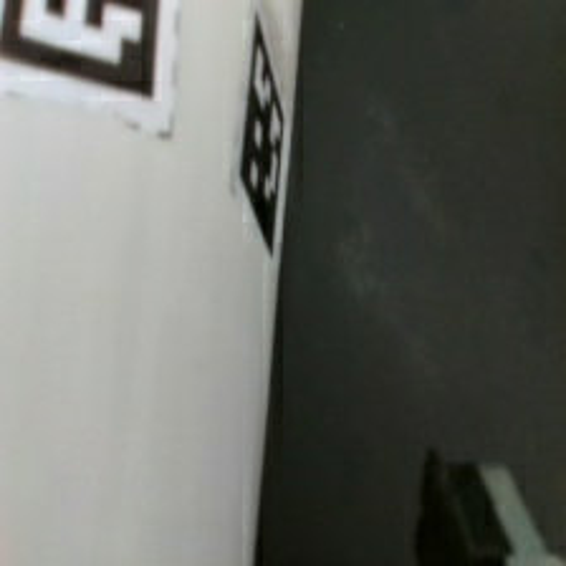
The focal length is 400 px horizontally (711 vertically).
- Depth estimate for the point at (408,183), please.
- About 138mm from the camera.
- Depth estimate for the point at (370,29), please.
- About 162mm from the camera.
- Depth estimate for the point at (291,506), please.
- About 105mm from the camera.
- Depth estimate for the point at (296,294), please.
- About 124mm from the camera.
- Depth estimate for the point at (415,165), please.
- About 140mm from the camera.
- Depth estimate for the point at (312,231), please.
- About 132mm from the camera.
